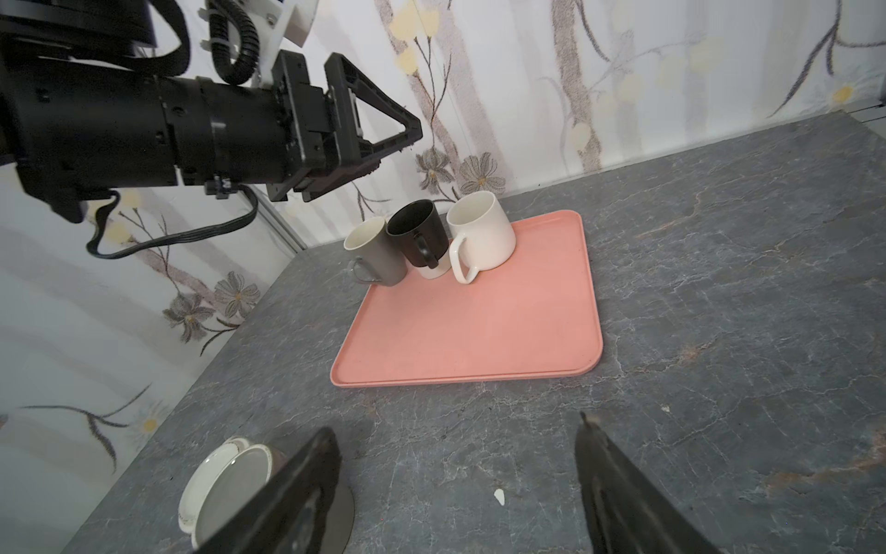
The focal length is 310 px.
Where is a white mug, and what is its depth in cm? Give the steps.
Position in the image: (484, 243)
Opposite edges: (456, 202), (492, 268)
Apparent span = √((492 − 456)² + (268 − 202)²) = 75 px
Real span ≈ 11.4 cm
Depth = focal length × real span / apparent span = 310 × 11.4 / 75 = 47.1 cm
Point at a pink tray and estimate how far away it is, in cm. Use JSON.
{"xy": [512, 326], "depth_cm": 39.8}
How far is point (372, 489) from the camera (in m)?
0.34
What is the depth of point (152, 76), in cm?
16.6
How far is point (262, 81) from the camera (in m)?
0.20
